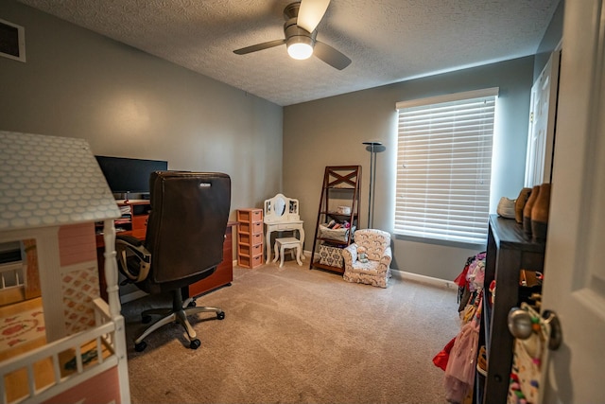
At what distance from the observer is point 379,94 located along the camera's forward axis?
3.19 metres

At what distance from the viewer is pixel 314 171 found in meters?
3.83

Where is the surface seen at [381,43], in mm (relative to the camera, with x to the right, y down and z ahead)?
(704, -1407, 2193)

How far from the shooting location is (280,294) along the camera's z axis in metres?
2.60

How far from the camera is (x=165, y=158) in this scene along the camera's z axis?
2672mm

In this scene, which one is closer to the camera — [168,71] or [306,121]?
[168,71]

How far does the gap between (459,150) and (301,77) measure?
1.99 meters

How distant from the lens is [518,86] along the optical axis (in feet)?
7.93

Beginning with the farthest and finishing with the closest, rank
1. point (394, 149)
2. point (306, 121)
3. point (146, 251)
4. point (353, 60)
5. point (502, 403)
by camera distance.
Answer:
point (306, 121) → point (394, 149) → point (353, 60) → point (146, 251) → point (502, 403)

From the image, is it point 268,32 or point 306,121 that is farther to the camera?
point 306,121

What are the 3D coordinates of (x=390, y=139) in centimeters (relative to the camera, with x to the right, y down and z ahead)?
(113, -80, 315)

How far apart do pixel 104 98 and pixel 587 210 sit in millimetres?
3015

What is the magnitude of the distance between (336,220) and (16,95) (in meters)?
3.28

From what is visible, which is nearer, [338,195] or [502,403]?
[502,403]

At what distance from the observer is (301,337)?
190 cm

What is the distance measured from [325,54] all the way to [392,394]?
90.9 inches

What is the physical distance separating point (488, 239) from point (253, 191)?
2.93 m

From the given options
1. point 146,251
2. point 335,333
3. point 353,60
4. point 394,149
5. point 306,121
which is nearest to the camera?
point 146,251

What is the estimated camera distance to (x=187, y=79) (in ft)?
9.15

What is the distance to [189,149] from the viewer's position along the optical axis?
113 inches

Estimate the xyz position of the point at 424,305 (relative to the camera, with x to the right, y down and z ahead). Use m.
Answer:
(1.22, 1.02, 2.45)

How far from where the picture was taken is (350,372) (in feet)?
5.12

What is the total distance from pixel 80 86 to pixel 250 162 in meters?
1.95
